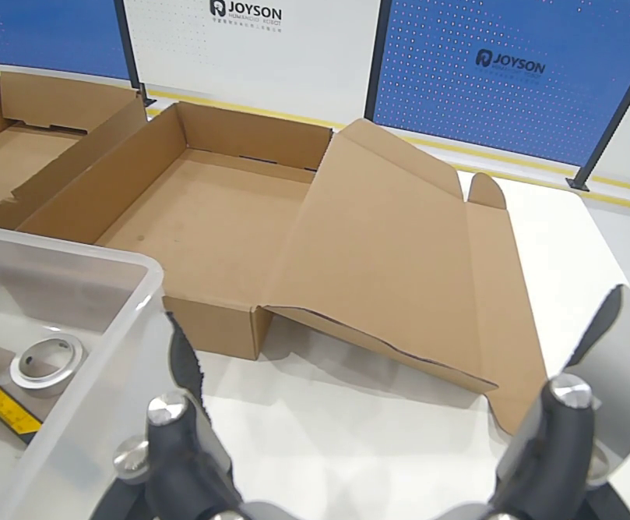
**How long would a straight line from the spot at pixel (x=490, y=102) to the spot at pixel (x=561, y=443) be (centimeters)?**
254.6 centimeters

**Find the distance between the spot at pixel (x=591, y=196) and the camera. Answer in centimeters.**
209.4 centimeters

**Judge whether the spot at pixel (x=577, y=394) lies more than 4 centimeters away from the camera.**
Yes

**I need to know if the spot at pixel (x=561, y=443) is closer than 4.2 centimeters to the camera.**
No

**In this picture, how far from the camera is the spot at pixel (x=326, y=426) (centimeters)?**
27.8 centimeters

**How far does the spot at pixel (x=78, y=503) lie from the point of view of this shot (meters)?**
0.212 meters

